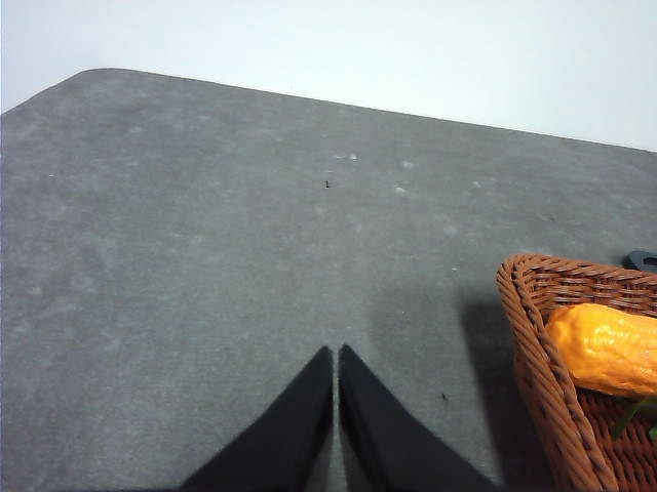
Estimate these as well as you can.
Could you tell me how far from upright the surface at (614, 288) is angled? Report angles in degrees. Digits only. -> 14
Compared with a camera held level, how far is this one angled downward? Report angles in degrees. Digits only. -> 33
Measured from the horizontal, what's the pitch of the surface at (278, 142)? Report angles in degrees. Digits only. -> 0
